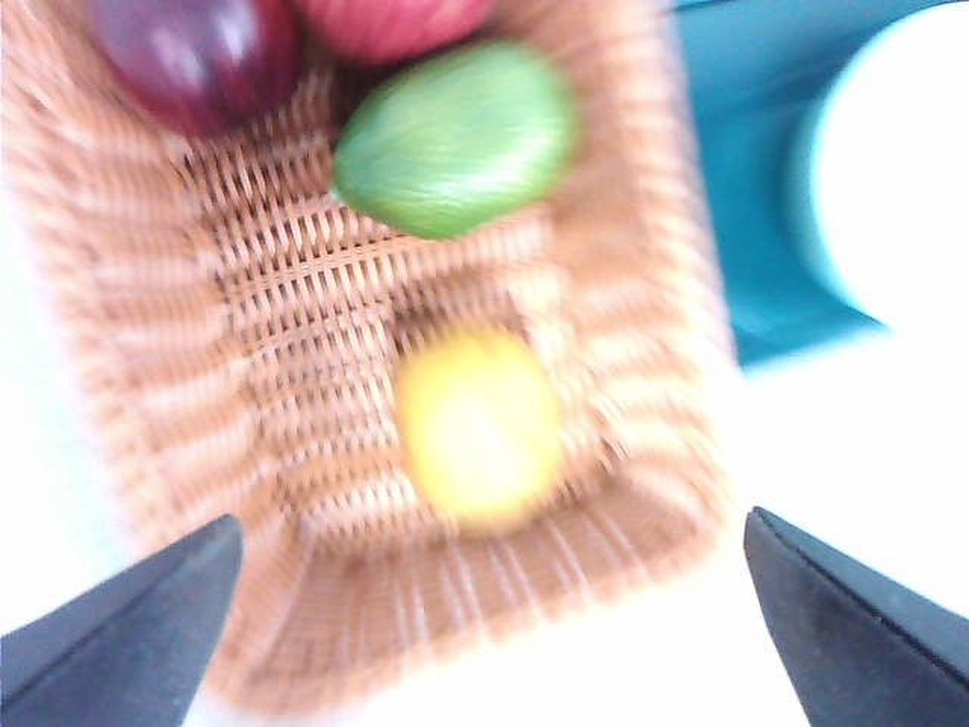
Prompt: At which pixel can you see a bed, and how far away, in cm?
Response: bed not visible

Prompt: Along the line the hand is pointing, how far ahead of the fingertips does the green fruit lie, in cm?
Response: 13

